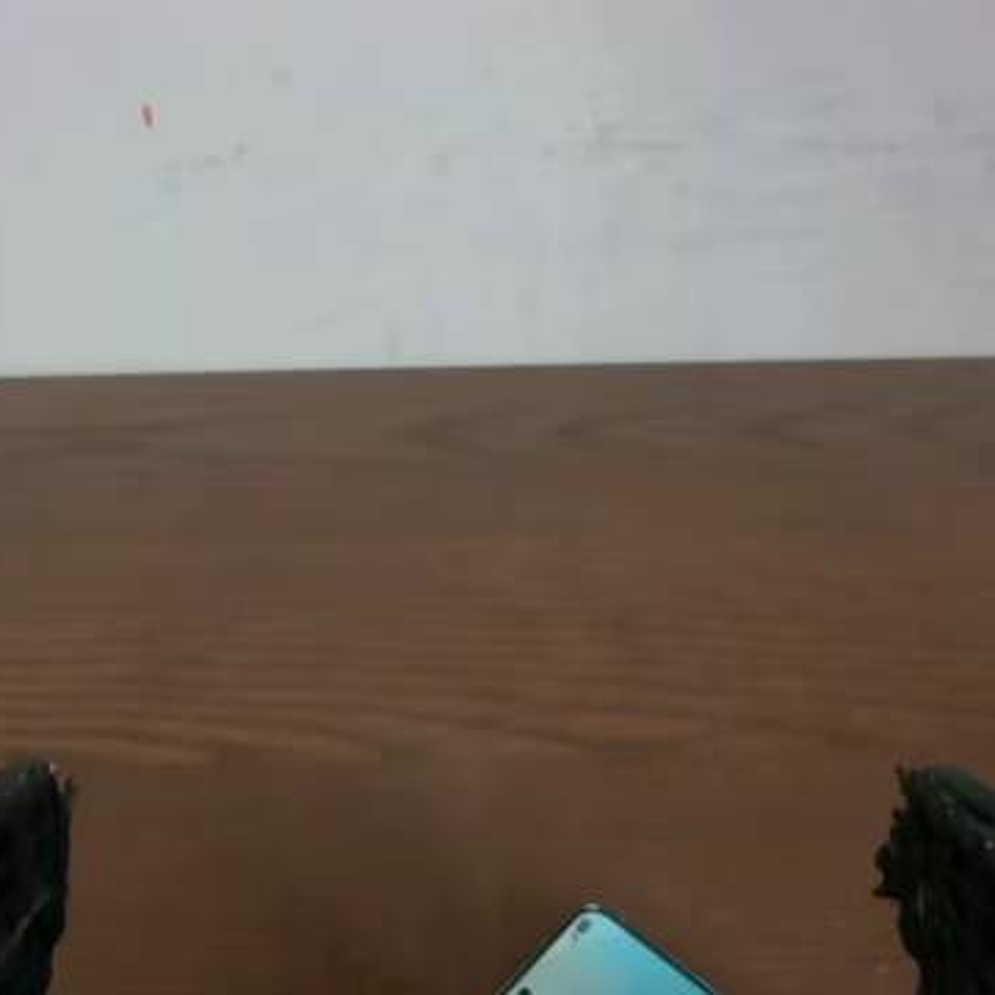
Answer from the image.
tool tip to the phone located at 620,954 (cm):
18.3
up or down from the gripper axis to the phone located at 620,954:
down
